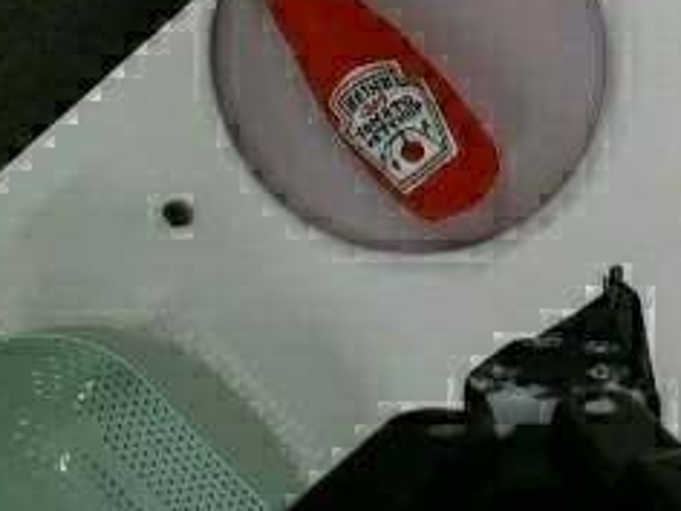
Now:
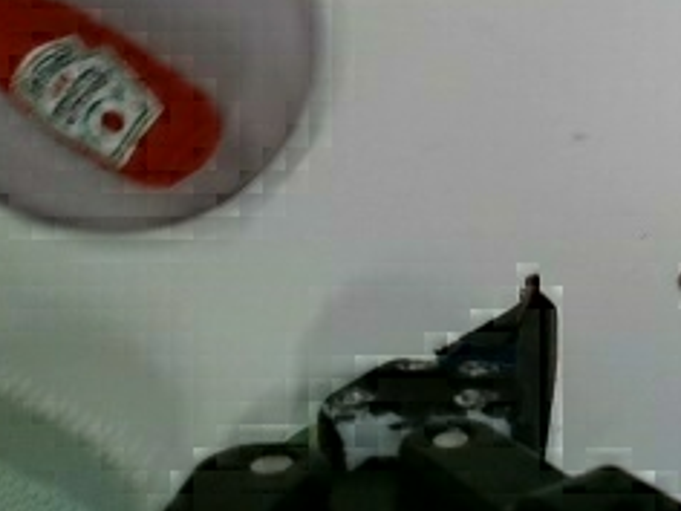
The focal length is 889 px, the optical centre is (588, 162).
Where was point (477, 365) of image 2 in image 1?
on the gripper
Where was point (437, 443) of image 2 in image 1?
on the gripper
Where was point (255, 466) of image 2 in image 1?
on the gripper
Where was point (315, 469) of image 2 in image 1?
on the gripper
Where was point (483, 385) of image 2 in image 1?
on the gripper
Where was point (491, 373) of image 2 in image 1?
on the gripper
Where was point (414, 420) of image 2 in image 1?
on the gripper
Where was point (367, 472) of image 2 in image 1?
on the gripper
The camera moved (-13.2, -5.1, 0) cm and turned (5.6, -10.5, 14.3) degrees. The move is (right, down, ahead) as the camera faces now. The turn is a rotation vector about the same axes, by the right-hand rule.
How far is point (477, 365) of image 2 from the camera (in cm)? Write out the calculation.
Same point in image 1: it moves with the camera, so can't triangulate
Depth ≈ 12.6 cm
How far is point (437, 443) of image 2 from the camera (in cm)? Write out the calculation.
Same point in image 1: it moves with the camera, so can't triangulate
Depth ≈ 10.0 cm
